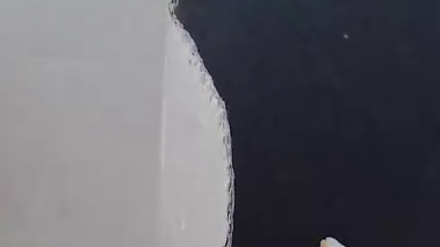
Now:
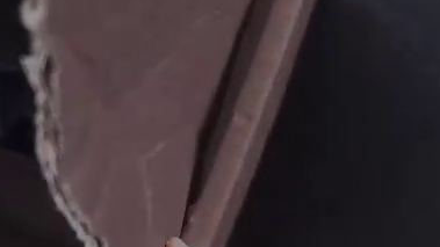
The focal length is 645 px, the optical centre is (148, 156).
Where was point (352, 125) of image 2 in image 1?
out of view
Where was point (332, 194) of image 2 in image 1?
out of view
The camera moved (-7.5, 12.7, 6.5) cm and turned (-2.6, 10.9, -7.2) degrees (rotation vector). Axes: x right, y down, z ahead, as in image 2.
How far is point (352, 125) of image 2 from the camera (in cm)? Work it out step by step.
Same point in image 1: out of view, so can't triangulate
Estimated depth ≈ 20.8 cm
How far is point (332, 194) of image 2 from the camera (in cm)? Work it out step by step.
Same point in image 1: out of view, so can't triangulate
Estimated depth ≈ 20.7 cm
